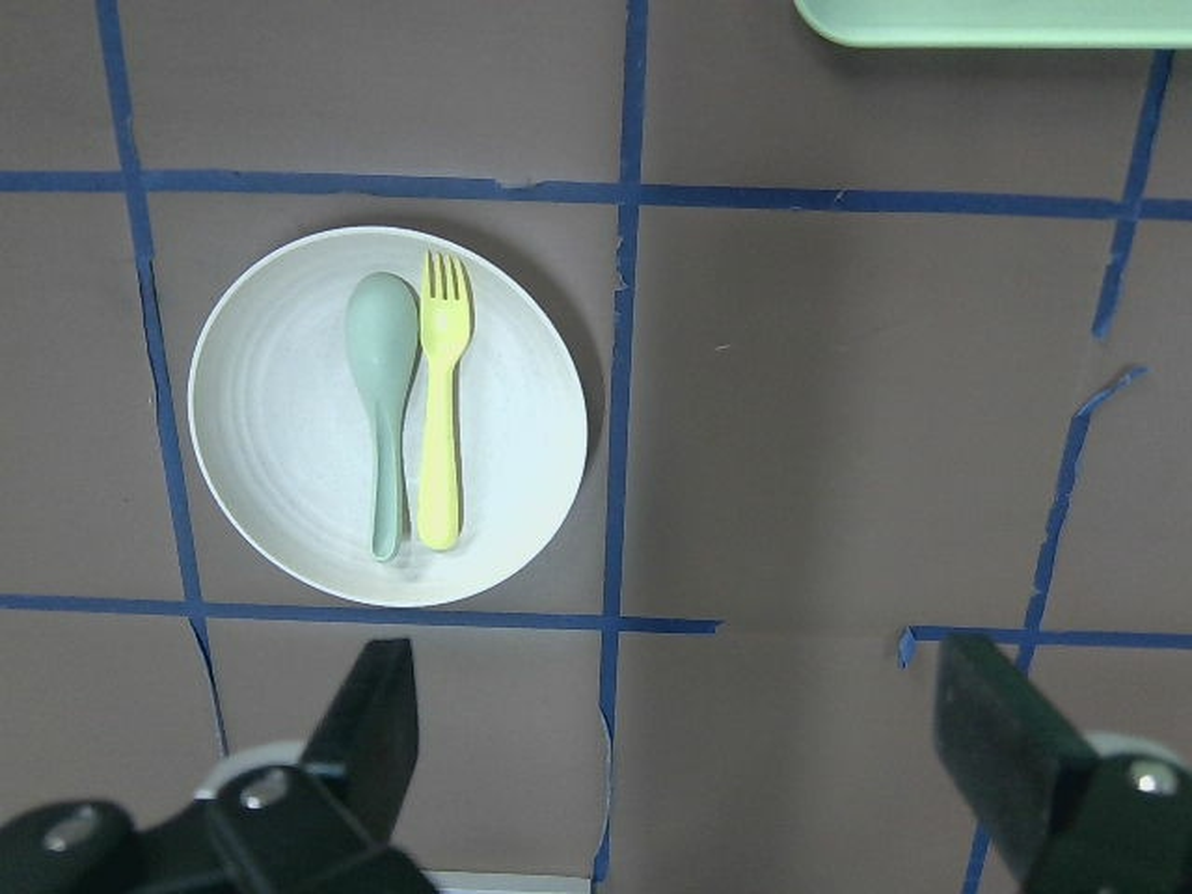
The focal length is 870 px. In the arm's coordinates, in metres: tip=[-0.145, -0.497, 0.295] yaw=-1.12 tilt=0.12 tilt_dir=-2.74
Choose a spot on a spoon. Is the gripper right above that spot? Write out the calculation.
Spoon: at (382, 311)
Spot straight below the gripper: (649, 335)
Gap right in the image ≈ -0.129 m
Gap up in the image ≈ 0.017 m
Image right, in the arm's axes = (cos(yaw), sin(yaw)) = (cos(-1.12), sin(-1.12)) = (0.436, -0.900)
Image up, in the arm's axes = (-sin(yaw), cos(yaw)) = (0.900, 0.436)
Move = gap right × image right + gap up × image up = -0.129 × (0.436, -0.900) + 0.017 × (0.900, 0.436) = (-0.041, 0.124) m
New position = tip + move = (-0.145, -0.497) + (-0.041, 0.124) = (-0.186, -0.373) m
Distance to move = √((-0.041)² + 0.124²) = 0.131 m
Lined up (within 0.02 m)? 0.131 ≥ 0.02, so no
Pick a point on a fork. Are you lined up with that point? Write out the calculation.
Fork: at (444, 321)
Spot straight below the gripper: (649, 335)
Gap right in the image ≈ -0.100 m
Gap up in the image ≈ 0.012 m
Image right, in the arm's axes = (cos(yaw), sin(yaw)) = (cos(-1.12), sin(-1.12)) = (0.436, -0.900)
Image up, in the arm's axes = (-sin(yaw), cos(yaw)) = (0.900, 0.436)
Move = gap right × image right + gap up × image up = -0.100 × (0.436, -0.900) + 0.012 × (0.900, 0.436) = (-0.033, 0.095) m
New position = tip + move = (-0.145, -0.497) + (-0.033, 0.095) = (-0.178, -0.402) m
Distance to move = √((-0.033)² + 0.095²) = 0.101 m
Lined up (within 0.02 m)? 0.101 ≥ 0.02, so no
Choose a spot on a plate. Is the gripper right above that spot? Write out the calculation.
Plate: at (280, 423)
Spot straight below the gripper: (649, 335)
Gap right in the image ≈ -0.192 m
Gap up in the image ≈ -0.043 m
Image right, in the arm's axes = (cos(yaw), sin(yaw)) = (cos(-1.12), sin(-1.12)) = (0.436, -0.900)
Image up, in the arm's axes = (-sin(yaw), cos(yaw)) = (0.900, 0.436)
Move = gap right × image right + gap up × image up = -0.192 × (0.436, -0.900) + (-0.043) × (0.900, 0.436) = (-0.122, 0.154) m
New position = tip + move = (-0.145, -0.497) + (-0.122, 0.154) = (-0.267, -0.343) m
Distance to move = √((-0.122)² + 0.154²) = 0.196 m
Lined up (within 0.02 m)? 0.196 ≥ 0.02, so no
